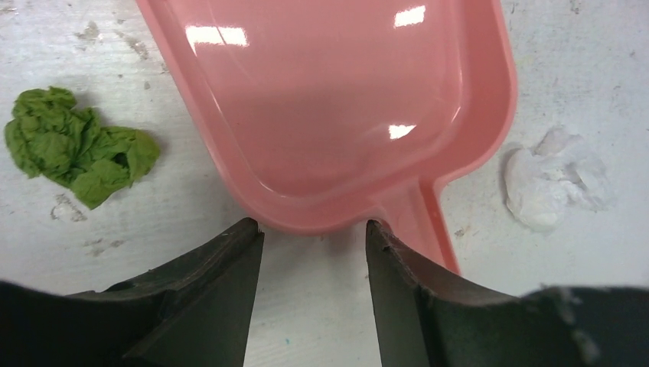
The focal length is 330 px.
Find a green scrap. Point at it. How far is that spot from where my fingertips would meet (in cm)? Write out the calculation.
Where the fingertips would meet: pixel (311, 225), depth ≈ 14.9 cm
Green scrap: pixel (93, 157), depth ≈ 13.0 cm
Forward = object depth - fingertip depth = 13.0 - 14.9 = -1.9 cm
Right of the fingertips ≈ -8.6 cm
Down from the fingertips ≈ -2.9 cm
Total distance = √(forward² + right² + down²) = √((-1.9)² + (-8.6)² + (-2.9)²) = 9.3 cm
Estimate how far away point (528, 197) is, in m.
0.190
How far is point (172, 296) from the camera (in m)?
0.065
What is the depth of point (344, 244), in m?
0.182
